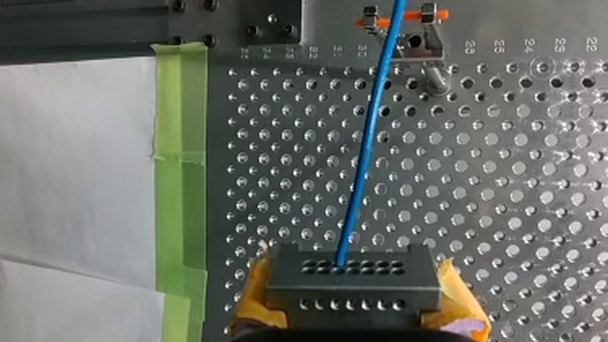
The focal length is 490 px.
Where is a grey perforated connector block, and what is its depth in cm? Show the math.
Position in the image: (373, 294)
Opposite edges: (268, 286), (438, 286)
Apparent size = 438 - 268 = 170 px
Actual size ≈ 3.9 cm
Depth = focal length × actual size / apparent size = 490 × 3.9 / 170 = 11.2 cm
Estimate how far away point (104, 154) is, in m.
0.45
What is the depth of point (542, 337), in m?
0.35
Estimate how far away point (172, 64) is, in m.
0.42
